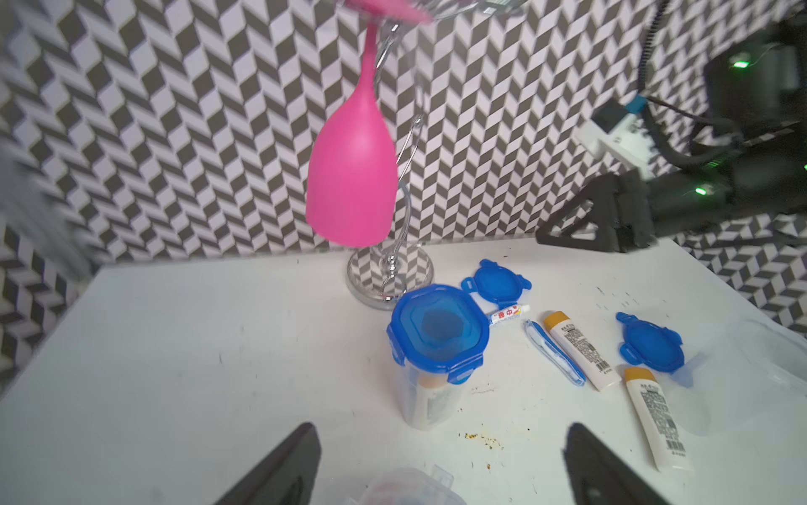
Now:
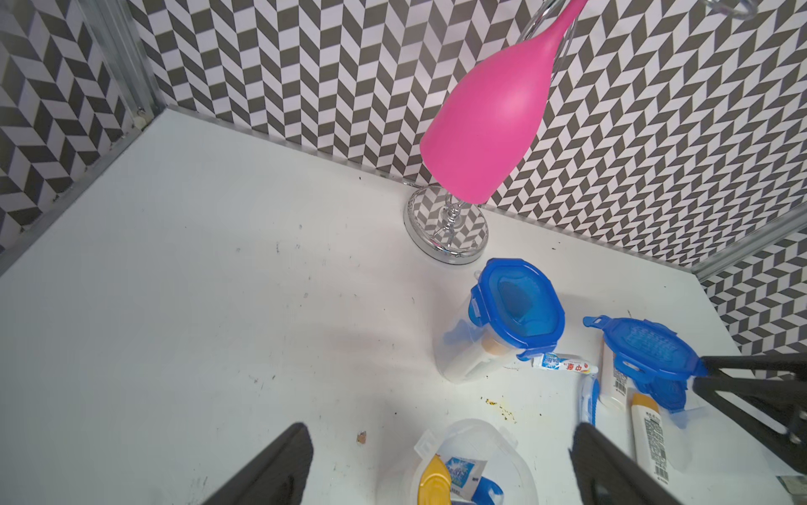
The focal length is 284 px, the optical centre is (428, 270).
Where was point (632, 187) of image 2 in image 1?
[557, 173]
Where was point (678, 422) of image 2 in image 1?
[682, 381]
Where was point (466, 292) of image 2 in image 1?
hidden
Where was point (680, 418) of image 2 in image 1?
[683, 375]
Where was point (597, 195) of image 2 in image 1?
[528, 193]
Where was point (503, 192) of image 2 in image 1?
[442, 223]
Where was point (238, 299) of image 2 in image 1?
[183, 426]
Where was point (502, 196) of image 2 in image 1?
[442, 226]
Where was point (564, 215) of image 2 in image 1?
[508, 221]
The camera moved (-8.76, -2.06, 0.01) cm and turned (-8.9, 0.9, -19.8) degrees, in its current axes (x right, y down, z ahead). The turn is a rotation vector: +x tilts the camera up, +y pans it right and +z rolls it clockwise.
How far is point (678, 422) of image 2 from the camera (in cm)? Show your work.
In image 1: (682, 381)
Lens distortion: small, but non-square pixels can throw off triangulation
Depth ≈ 42.9 cm
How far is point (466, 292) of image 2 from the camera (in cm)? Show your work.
In image 1: hidden, so can't triangulate
Depth ≈ 42.7 cm
